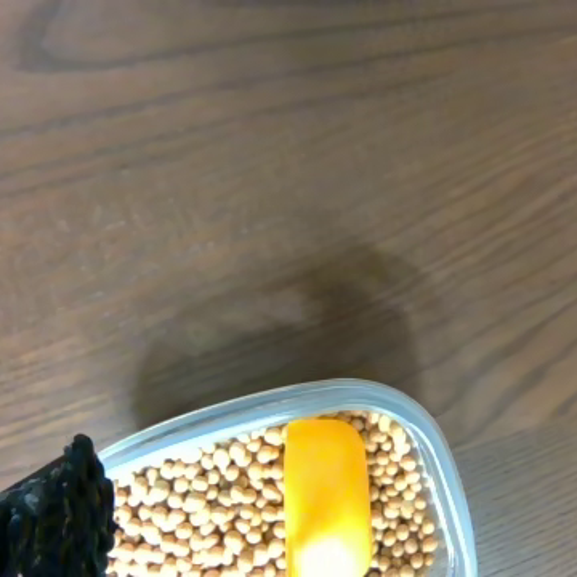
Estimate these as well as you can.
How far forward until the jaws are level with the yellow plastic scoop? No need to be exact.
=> Around 6 cm
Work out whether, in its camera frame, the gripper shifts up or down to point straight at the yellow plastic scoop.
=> Down
